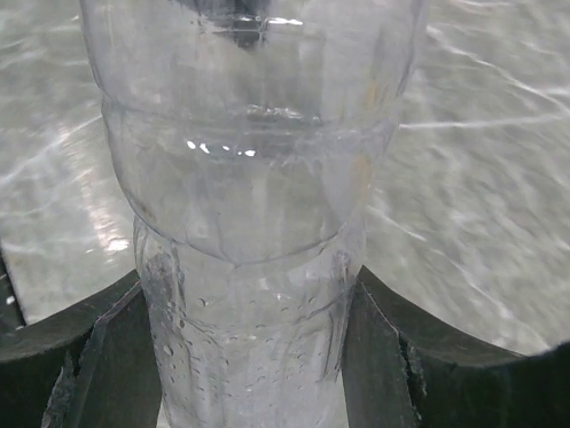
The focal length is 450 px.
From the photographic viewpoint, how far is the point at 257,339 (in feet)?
0.392

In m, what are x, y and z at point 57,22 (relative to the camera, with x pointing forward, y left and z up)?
(0.326, 0.169, 0.143)

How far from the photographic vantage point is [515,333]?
308 millimetres

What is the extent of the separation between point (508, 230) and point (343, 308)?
240 millimetres

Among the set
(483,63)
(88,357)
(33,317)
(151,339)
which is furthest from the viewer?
(483,63)

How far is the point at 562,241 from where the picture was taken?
1.058 ft

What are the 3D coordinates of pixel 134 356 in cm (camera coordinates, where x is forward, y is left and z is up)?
(10.3, 3.5, -3.3)

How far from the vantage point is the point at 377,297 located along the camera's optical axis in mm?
103

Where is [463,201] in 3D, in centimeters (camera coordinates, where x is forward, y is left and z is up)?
(32.3, -12.7, 0.9)

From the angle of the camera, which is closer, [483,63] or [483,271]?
[483,271]

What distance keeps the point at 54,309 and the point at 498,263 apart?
30.1 centimetres

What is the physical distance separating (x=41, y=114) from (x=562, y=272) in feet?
1.257

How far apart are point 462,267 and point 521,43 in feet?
0.600

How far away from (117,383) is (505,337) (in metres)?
0.287

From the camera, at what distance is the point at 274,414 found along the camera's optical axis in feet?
0.442

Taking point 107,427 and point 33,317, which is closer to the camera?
point 107,427

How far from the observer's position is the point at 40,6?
32.7cm

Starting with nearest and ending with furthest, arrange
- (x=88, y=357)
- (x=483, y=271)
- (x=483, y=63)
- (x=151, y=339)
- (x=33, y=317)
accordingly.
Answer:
(x=88, y=357) → (x=151, y=339) → (x=33, y=317) → (x=483, y=271) → (x=483, y=63)

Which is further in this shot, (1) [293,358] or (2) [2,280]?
(2) [2,280]

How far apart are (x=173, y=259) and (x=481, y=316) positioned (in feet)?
0.855

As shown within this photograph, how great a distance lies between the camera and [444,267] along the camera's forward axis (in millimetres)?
313

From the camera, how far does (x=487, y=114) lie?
336 mm

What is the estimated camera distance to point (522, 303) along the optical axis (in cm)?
31.3
